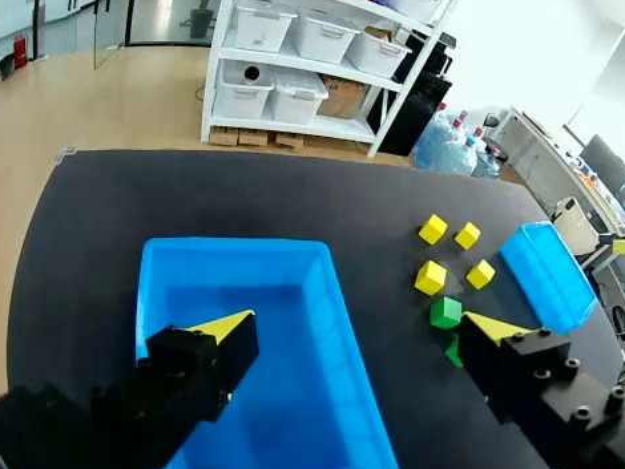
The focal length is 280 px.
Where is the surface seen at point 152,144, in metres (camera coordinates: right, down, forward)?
(-0.923, -0.477, 1.334)

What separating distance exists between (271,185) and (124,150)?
24.6 centimetres

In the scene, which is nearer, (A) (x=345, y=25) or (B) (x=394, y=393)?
(B) (x=394, y=393)

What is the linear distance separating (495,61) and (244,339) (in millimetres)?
2831

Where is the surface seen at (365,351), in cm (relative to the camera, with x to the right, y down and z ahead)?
(5.2, 12.7, 27.9)

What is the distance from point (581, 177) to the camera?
5.255ft

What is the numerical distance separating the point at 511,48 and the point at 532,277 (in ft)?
8.434

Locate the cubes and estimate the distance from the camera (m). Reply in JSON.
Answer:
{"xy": [427, 278], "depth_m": 0.331}

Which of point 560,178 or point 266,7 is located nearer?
point 266,7

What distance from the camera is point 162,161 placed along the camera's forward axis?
0.358 meters

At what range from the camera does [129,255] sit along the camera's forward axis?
0.267m

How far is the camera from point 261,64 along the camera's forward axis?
1.288 metres

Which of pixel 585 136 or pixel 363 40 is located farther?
pixel 585 136

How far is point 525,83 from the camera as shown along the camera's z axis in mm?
1922

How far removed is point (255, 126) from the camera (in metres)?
1.481

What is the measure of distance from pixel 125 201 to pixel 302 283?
250 millimetres

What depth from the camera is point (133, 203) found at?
30.4cm

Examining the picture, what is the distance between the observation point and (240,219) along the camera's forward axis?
0.342 metres
